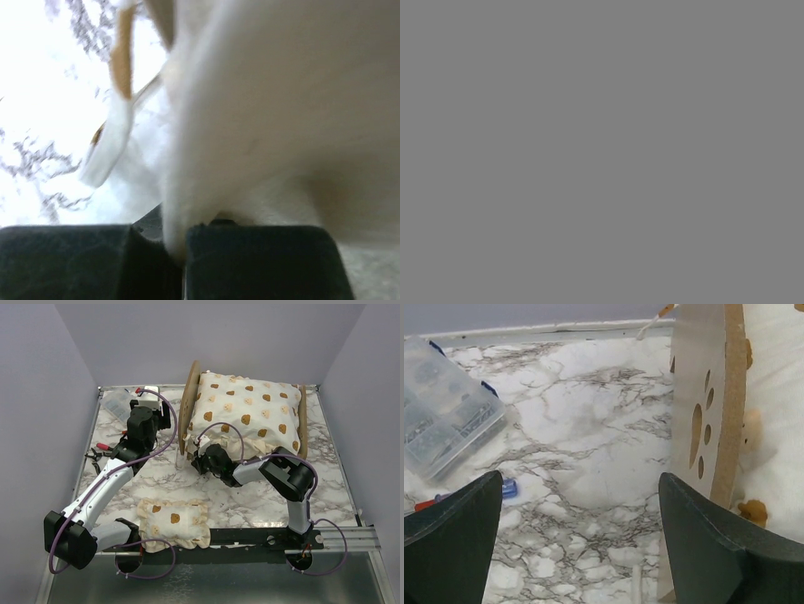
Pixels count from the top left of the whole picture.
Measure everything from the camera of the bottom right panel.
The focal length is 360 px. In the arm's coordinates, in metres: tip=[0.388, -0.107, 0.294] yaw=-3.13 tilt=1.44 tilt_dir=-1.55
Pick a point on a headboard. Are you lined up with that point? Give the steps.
Headboard: pixel (708, 377)
Spot straight below the gripper: (590, 591)
Gap right in the image ≈ 0.088 m
Gap up in the image ≈ 0.110 m
Image right, in the arm's axes = (cos(yaw), sin(yaw)) = (cos(-3.13), sin(-3.13)) = (-1.000, -0.012)
Image up, in the arm's axes = (-sin(yaw), cos(yaw)) = (0.012, -1.000)
Move = gap right · image right + gap up · image up = 0.088 · (-1.000, -0.012) + 0.110 · (0.012, -1.000) = (-0.087, -0.111) m
Target = tip + move = (0.388, -0.107) + (-0.087, -0.111) = (0.301, -0.218) m
Distance to move = √((-0.087)² + (-0.111)²) = 0.141 m
Lined up (within 0.02 m)? 0.141 ≥ 0.02, so no
